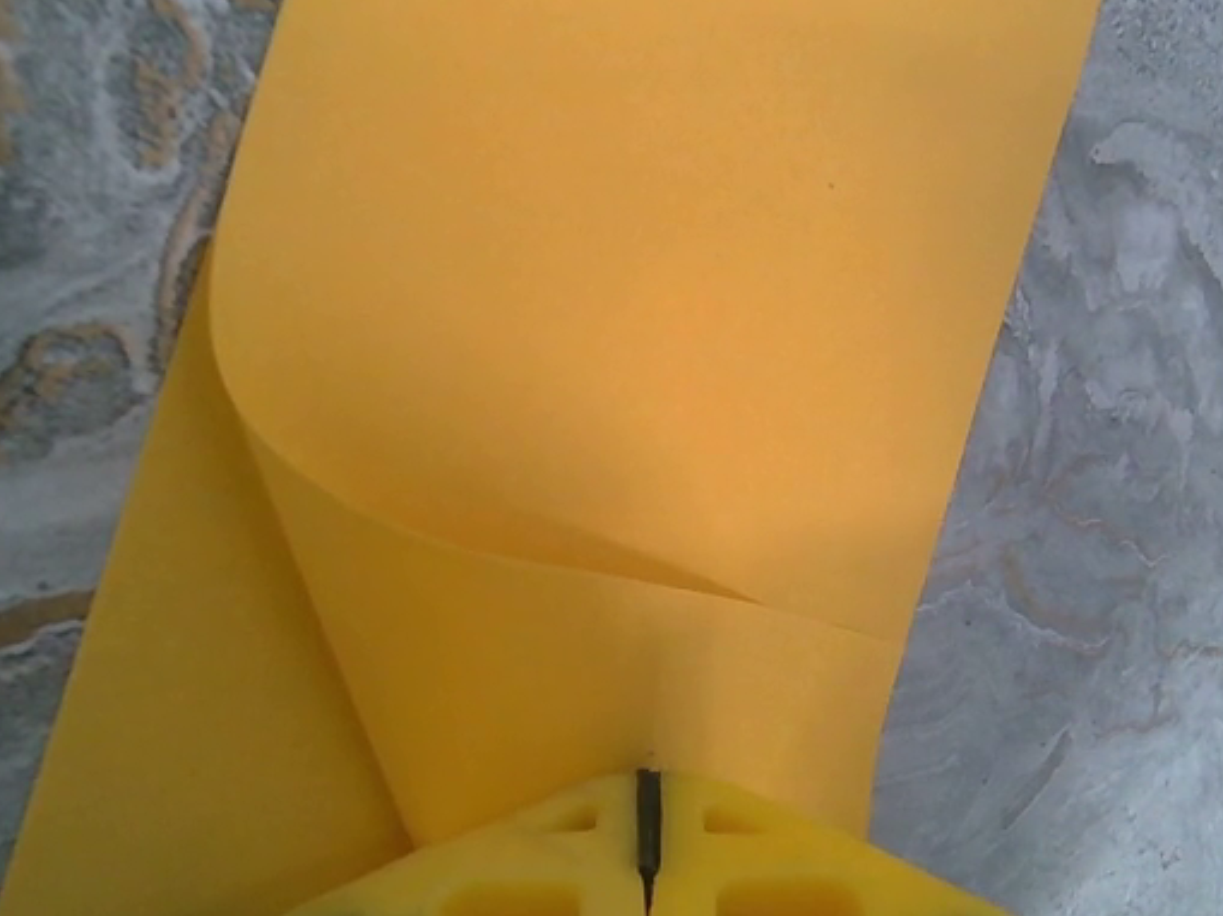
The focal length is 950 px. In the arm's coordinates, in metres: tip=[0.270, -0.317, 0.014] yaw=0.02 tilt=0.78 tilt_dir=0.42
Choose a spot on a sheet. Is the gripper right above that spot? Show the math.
Sheet: pixel (645, 306)
Spot straight below the gripper: (626, 819)
Offset right in the picture ~ 0.001 m
Offset up in the picture ~ 0.050 m
Picture right, in the arm's axes = (cos(yaw), sin(yaw)) = (cos(0.02), sin(0.02)) = (1.000, 0.020)
Picture up, in the arm's axes = (-sin(yaw), cos(yaw)) = (-0.020, 1.000)
Move = offset right * picture right + offset up * picture up = 0.001 * (1.000, 0.020) + 0.050 * (-0.020, 1.000) = (0.000, 0.050) m
Target = tip + move = (0.270, -0.317) + (0.000, 0.050) = (0.270, -0.267) m
Distance to move = sqrt(0.000**2 + 0.050**2) = 0.050 m
Lined up (within 0.02 m)? 0.050 >= 0.02, so no
